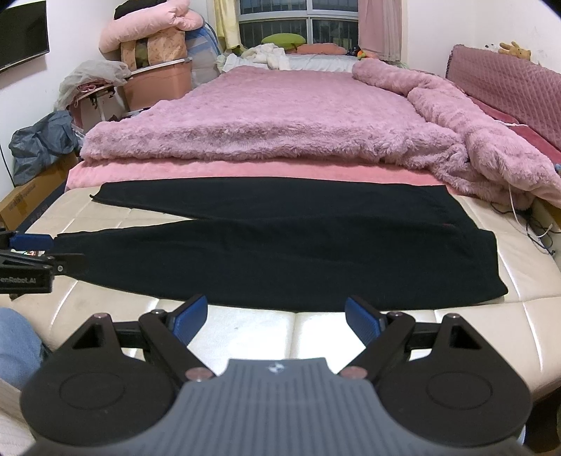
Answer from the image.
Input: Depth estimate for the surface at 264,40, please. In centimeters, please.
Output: About 201.2 cm.
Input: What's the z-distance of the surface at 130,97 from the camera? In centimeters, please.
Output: About 175.2 cm.
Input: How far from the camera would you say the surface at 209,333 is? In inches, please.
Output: About 12.2 in.
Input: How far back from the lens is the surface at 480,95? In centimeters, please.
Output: About 128.0 cm.
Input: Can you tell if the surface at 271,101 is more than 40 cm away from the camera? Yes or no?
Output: Yes.
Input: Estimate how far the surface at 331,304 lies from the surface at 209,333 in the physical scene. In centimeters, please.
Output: About 16.2 cm.
